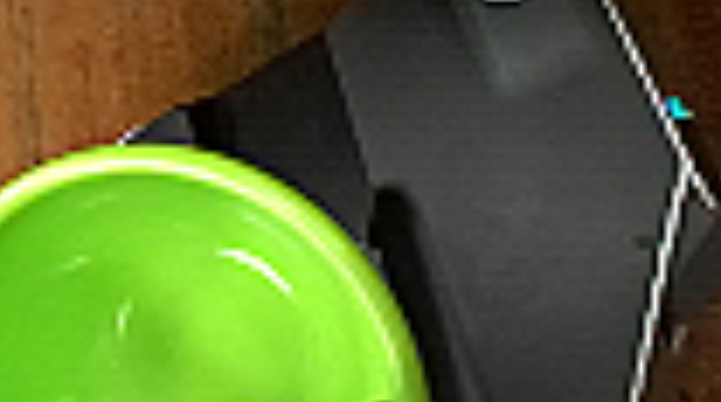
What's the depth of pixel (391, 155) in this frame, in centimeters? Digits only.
53.6
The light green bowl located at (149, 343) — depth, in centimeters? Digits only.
16.5
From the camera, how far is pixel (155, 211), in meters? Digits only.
0.156
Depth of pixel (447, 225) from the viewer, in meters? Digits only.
0.511
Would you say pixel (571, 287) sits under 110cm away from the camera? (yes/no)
yes
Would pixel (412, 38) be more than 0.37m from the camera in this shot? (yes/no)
yes
